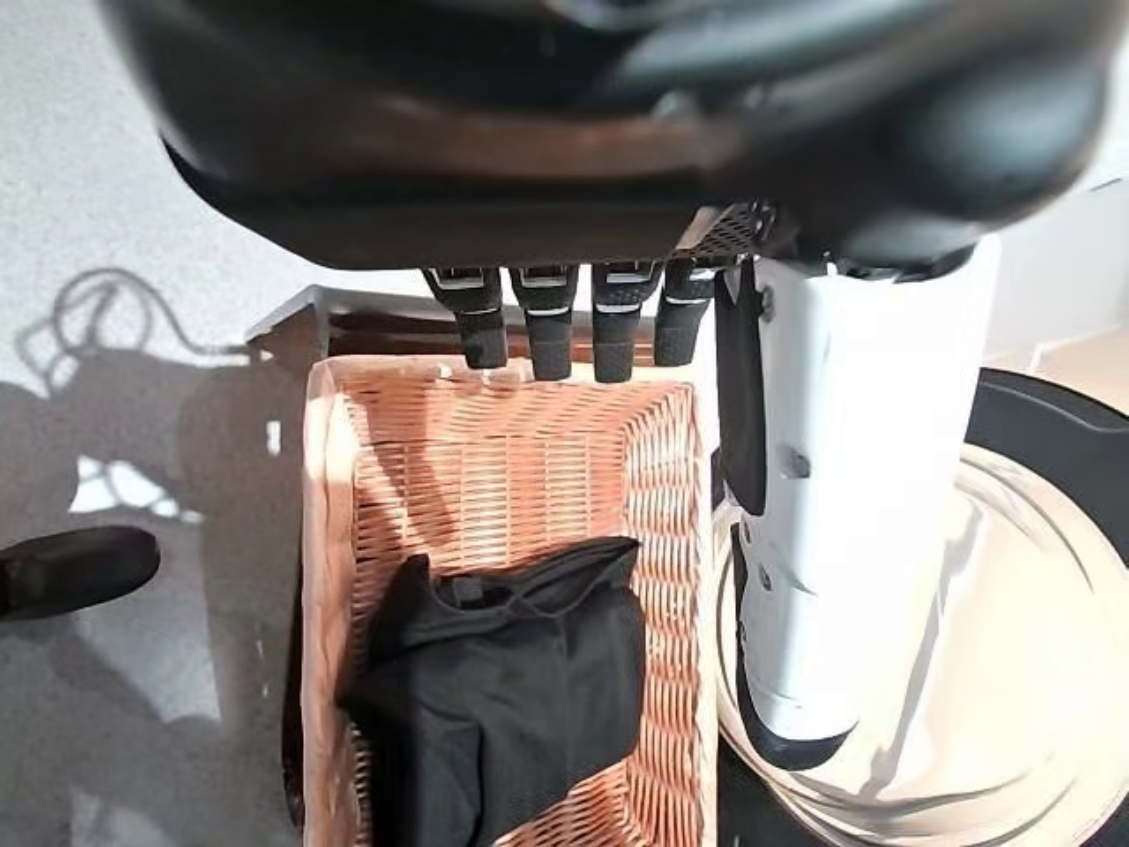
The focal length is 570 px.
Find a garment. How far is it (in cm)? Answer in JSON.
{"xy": [503, 708], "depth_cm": 29.8}
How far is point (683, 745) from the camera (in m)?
0.363
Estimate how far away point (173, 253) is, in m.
0.578
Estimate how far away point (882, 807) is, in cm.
33.3
